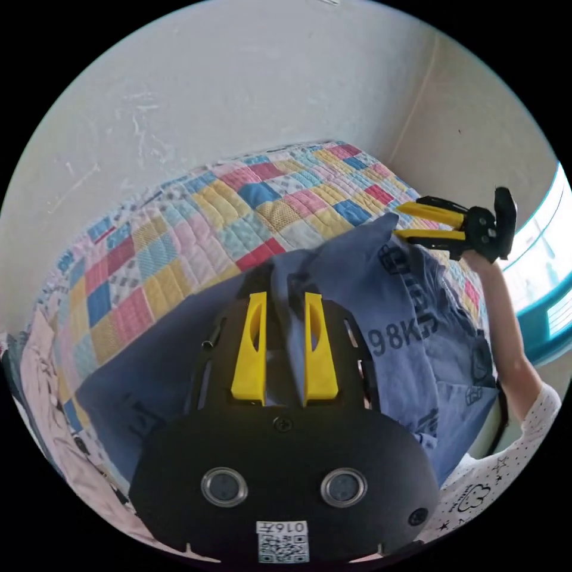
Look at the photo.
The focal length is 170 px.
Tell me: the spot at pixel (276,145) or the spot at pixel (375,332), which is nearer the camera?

The spot at pixel (375,332).

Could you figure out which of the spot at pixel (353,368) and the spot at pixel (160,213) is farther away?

The spot at pixel (160,213).

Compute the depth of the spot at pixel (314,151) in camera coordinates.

Approx. 14.4 inches.

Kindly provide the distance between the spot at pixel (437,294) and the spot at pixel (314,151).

Approx. 17.9 inches.

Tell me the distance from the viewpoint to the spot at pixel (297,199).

Approx. 10.6 inches.

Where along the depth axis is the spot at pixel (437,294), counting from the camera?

Approx. 8.4 inches.

